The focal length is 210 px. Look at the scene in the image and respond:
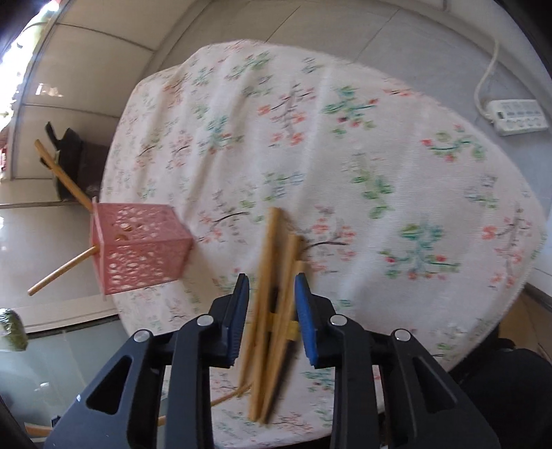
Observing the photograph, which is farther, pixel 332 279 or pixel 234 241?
pixel 234 241

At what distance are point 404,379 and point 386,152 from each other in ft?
0.42

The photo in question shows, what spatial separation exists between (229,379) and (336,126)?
0.930ft

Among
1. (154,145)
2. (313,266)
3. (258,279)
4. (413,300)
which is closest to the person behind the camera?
(413,300)

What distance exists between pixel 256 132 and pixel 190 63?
0.667 feet

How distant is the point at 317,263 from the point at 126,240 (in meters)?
0.16

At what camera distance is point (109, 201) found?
36.1 cm

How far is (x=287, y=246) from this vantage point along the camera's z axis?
0.16 meters

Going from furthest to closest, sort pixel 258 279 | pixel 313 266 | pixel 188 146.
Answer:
pixel 188 146 > pixel 258 279 > pixel 313 266

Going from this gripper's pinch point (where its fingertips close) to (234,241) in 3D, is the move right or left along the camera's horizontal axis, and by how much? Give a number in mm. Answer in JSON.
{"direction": "left", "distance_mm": 35}

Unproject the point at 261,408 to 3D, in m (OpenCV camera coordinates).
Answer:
(-0.012, 0.201, 0.174)

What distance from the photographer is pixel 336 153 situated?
13.8 cm

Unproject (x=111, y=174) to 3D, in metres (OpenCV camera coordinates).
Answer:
(-0.353, -0.118, 0.356)

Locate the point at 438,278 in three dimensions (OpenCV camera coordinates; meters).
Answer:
(0.108, 0.033, 0.104)

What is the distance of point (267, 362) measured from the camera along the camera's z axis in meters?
0.17

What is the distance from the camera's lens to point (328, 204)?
144 mm

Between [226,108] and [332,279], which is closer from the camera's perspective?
[332,279]

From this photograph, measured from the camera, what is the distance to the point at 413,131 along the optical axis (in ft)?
0.35

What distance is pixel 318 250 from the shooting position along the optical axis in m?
0.15

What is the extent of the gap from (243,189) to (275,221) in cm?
4.3

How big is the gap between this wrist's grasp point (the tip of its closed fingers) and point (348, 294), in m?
0.05

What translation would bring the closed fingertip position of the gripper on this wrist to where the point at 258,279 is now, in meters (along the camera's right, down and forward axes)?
(-0.012, 0.006, 0.043)

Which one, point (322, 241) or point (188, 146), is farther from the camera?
point (188, 146)

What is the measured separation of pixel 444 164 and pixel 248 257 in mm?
168

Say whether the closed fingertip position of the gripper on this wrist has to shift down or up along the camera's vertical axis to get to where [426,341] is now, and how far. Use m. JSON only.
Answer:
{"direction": "down", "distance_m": 0.044}

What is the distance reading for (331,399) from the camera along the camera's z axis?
14.2 cm

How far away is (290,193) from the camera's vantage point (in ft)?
0.52
